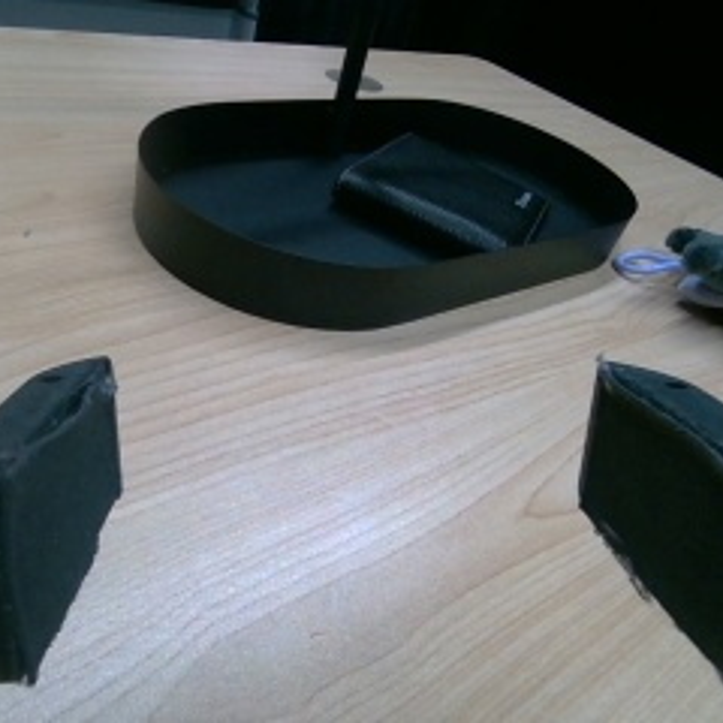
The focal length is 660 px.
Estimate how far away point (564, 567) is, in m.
0.191
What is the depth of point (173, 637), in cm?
15.1
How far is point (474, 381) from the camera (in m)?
0.252
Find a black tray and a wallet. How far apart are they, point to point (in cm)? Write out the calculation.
Black tray: pixel (221, 188), depth: about 32.3 cm
Wallet: pixel (420, 188), depth: about 33.0 cm
Difference across the image: about 10.0 cm
Depth difference = 33.0 - 32.3 = 0.7 cm
Distance = sqrt(difference across the image^2 + depth difference^2) = sqrt(10.0^2 + 0.7^2) = 10.0 cm
